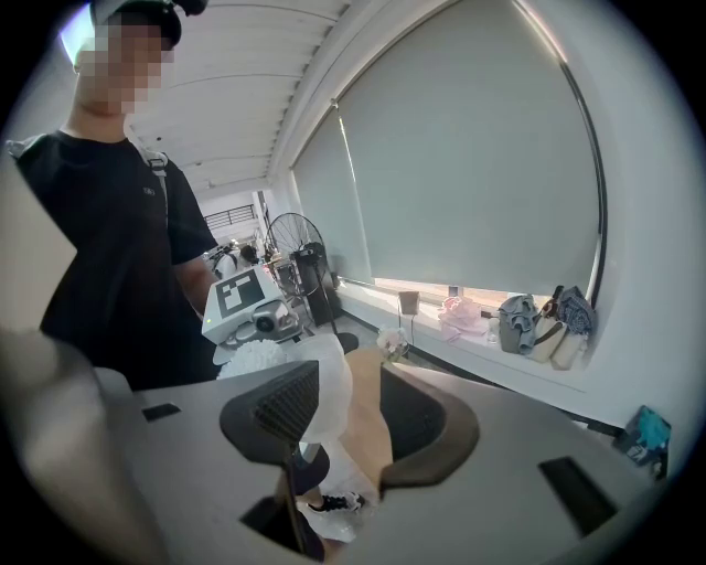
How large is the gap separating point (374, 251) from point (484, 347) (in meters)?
1.21

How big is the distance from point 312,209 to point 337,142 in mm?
1068

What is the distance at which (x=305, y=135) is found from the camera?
5.384ft

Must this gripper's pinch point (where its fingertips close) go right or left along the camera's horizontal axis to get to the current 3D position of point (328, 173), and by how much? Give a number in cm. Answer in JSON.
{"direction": "left", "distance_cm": 28.5}

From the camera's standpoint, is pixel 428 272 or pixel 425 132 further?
pixel 428 272

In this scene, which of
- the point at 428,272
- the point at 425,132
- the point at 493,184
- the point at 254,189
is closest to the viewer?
the point at 493,184

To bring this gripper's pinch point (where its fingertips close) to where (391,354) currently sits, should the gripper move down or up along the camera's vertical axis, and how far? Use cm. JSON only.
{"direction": "down", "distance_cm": 23.7}

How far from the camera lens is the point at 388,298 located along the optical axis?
1661mm

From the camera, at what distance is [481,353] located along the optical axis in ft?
2.68

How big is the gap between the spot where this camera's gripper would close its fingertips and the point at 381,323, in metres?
1.57

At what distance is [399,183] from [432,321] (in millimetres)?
1057

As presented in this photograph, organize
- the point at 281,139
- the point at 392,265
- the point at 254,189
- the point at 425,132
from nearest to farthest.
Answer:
the point at 425,132, the point at 392,265, the point at 281,139, the point at 254,189

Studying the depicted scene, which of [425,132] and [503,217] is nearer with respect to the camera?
[503,217]

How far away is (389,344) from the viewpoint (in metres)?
0.59

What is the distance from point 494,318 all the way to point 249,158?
142.70 inches

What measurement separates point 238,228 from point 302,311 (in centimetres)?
537.7

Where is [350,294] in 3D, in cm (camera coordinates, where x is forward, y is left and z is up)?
(203.0, 3.9, -15.3)

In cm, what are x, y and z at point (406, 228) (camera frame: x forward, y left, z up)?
(122.9, -41.3, 41.1)

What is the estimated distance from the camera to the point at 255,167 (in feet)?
7.96

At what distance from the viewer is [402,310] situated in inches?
52.82

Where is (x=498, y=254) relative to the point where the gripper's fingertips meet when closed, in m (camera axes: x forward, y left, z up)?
(0.672, -0.844, 0.211)

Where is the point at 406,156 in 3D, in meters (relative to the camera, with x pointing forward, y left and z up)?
(0.972, -0.371, 0.879)

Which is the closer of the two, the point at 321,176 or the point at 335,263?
the point at 321,176

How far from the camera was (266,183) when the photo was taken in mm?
2997

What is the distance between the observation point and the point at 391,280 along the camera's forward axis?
5.193 ft

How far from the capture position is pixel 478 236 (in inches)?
32.96

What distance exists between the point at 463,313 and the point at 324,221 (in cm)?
193.7
